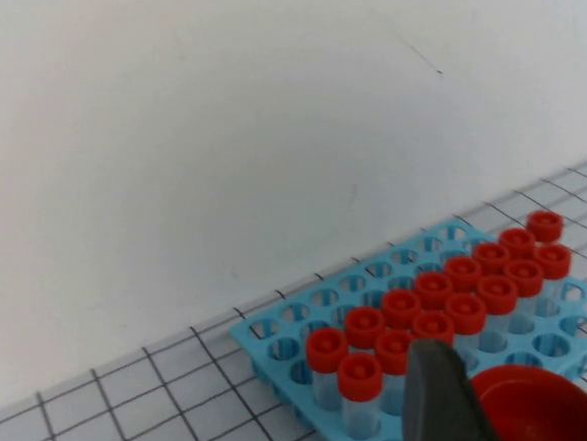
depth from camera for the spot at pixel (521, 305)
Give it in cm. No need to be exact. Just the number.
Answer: 46
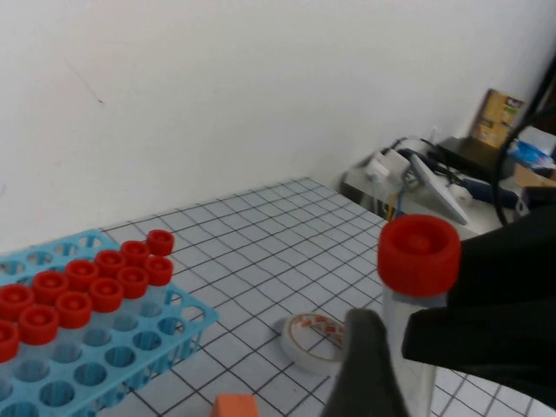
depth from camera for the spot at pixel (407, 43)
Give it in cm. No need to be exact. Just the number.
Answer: 110
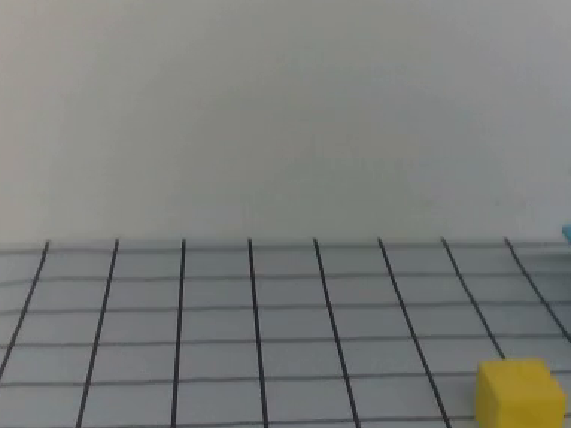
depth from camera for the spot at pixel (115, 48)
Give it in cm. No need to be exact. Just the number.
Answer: 67
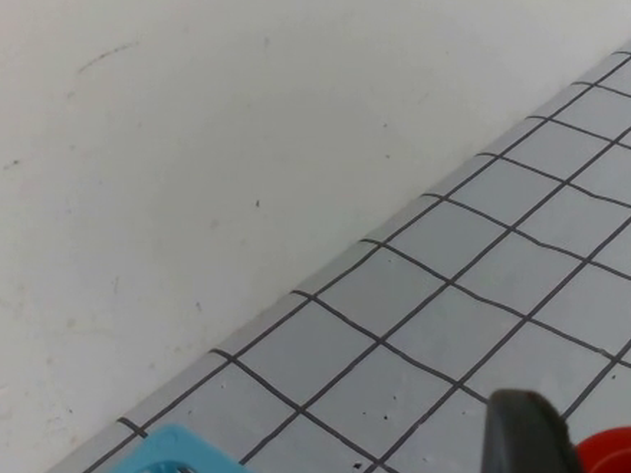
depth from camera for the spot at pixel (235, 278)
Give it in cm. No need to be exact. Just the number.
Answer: 36
